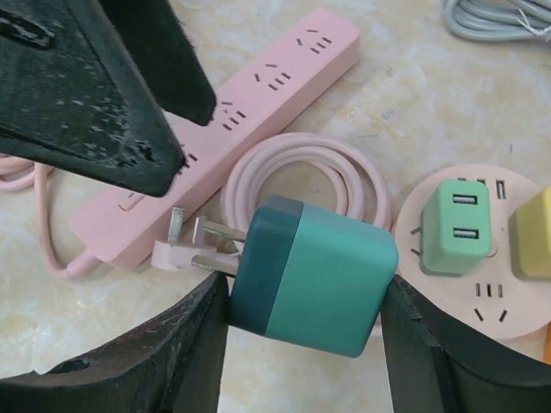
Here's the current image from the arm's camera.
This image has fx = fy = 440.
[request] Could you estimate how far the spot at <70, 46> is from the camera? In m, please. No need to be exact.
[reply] 0.09 m.
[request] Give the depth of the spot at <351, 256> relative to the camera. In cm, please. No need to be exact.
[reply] 13 cm.
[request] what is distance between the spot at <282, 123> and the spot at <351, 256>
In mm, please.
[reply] 191 mm.
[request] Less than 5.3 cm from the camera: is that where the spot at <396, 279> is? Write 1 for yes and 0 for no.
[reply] 0
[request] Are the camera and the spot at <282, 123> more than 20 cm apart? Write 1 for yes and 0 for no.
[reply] 1
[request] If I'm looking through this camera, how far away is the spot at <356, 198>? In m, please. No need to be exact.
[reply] 0.27 m.
